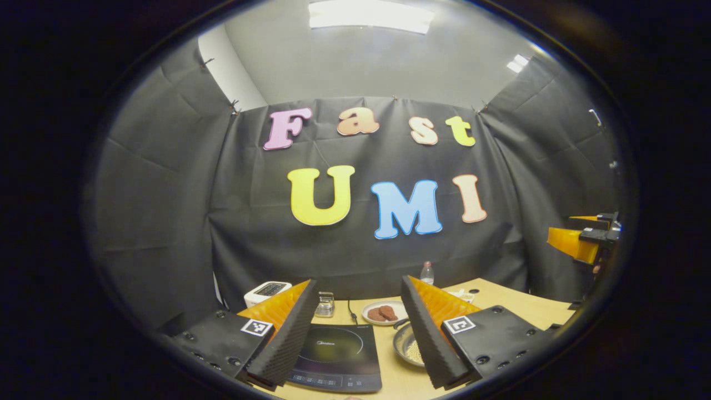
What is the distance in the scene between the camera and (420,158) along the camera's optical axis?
965 millimetres

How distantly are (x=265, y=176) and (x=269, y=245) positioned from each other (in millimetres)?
426

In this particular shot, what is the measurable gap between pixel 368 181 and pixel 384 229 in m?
0.293

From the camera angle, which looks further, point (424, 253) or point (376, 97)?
point (376, 97)

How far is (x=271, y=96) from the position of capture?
201.7 cm

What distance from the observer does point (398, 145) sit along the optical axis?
3.192ft

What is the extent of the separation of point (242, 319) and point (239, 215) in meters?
0.952

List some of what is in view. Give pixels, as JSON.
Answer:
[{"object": "black induction cooktop", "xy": [339, 355]}, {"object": "pot", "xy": [402, 345]}]

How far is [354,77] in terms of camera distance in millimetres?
1812

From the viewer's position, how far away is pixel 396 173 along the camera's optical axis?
94.0cm

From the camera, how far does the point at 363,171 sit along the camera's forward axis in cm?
93.3

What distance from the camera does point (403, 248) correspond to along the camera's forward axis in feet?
2.808

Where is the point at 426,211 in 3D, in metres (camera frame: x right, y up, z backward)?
(0.381, -0.049, -0.899)

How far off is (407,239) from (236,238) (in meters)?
0.917

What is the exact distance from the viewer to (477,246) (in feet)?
2.738

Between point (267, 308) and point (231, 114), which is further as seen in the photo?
point (231, 114)

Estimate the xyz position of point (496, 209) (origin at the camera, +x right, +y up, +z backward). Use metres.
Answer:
(0.904, -0.043, -0.880)

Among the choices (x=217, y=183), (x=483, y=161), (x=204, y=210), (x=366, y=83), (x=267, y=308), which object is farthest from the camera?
(x=366, y=83)
